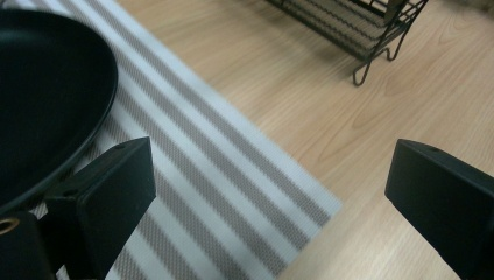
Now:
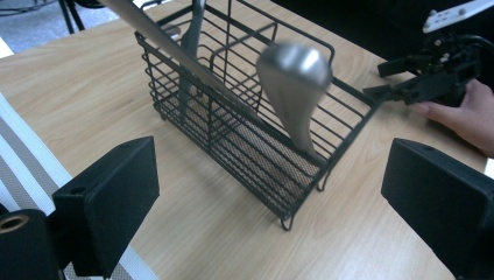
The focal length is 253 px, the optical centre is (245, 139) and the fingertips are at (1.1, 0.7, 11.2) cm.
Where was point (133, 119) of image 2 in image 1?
out of view
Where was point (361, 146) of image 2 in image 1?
[434, 30]
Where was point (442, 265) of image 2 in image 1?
out of view
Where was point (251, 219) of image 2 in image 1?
[321, 74]
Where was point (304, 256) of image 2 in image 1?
[375, 108]
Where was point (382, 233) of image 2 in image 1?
[459, 99]
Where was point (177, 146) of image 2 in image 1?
[244, 14]
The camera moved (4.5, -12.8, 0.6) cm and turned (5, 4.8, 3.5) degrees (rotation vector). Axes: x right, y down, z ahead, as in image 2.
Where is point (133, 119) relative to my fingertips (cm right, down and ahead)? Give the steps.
In image 1: out of view, so can't triangulate
Depth: about 31.6 cm
Right of the camera = (x - centre x) * depth / focal length = (133 - 245) * 31.6 / 253 = -14.0 cm
Down from the camera = (y - centre y) * depth / focal length = (119 - 139) * 31.6 / 253 = -2.5 cm
From the fingertips = (right, down, depth) - fingertips = (-14.0, -2.5, 31.6) - (1.1, 0.7, 11.2) = (-15.1, -3.2, 20.4) cm
Would closing now pinch that exact spot? no
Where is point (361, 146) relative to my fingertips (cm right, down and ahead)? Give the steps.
In image 1: (434, 30)
Lens distortion: small
Without the rotation = (434, 30) rotated by (-5, -4.8, -3.5) degrees = (392, 51)
Shift in y = 51 - 146 = -95 px
Pixels from centre = 51 - 139 = -88 px
Depth = (focal length * move down - pixels from centre * move ahead) / shift = (253 * (-12.8) - (-88) * 0.6) / (-95) = (-3238.4 - (-52.8)) / (-95) = -3185.6 / (-95) = 33.5 cm
Right of the camera = (x - centre x) * depth / focal length = (361 - 245) * 33.5 / 253 = 15.4 cm
Down from the camera = (y - centre y) * depth / focal length = (146 - 139) * 33.5 / 253 = 0.9 cm
From the fingertips = (right, down, depth) - fingertips = (15.4, 0.9, 33.5) - (1.1, 0.7, 11.2) = (14.3, 0.2, 22.3) cm
Would closing now pinch that exact spot? no
